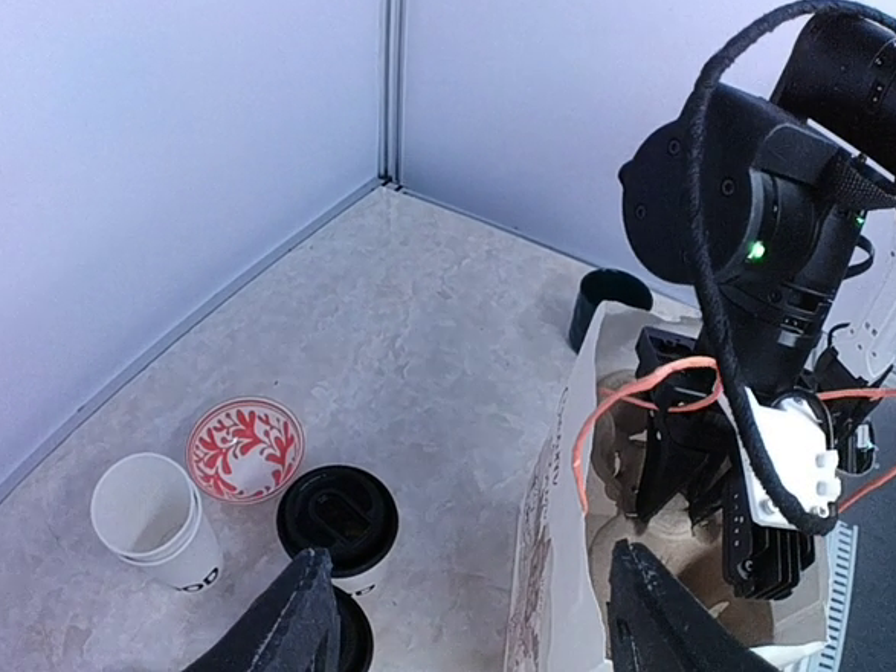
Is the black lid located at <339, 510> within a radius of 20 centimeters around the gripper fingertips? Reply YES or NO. NO
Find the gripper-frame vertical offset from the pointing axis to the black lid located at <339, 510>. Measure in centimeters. 20.0 centimeters down
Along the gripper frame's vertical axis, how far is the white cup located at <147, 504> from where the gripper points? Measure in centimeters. 22.2 centimeters down
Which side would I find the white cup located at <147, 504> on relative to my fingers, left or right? left
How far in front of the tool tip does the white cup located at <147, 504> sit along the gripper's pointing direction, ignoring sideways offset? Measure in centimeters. 20.0 centimeters
